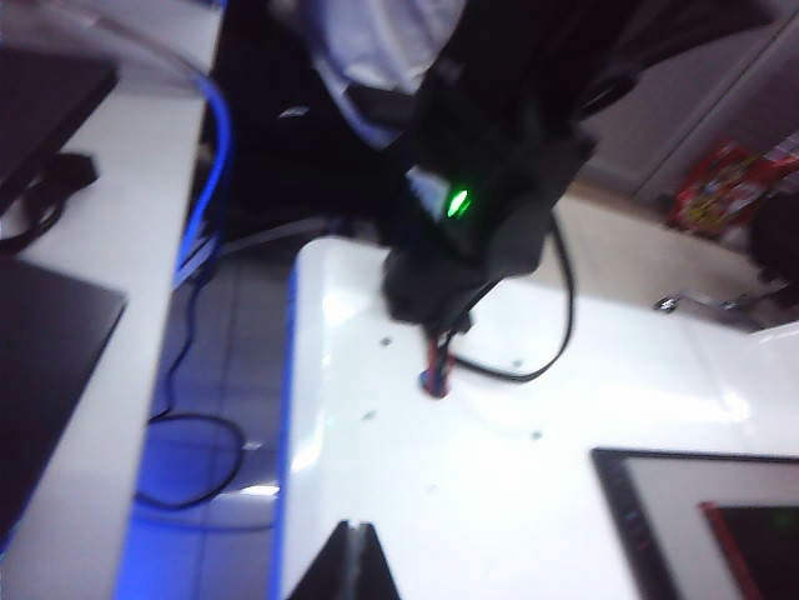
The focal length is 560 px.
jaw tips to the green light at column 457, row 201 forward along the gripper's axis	18.9 cm
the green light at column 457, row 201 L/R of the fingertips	right
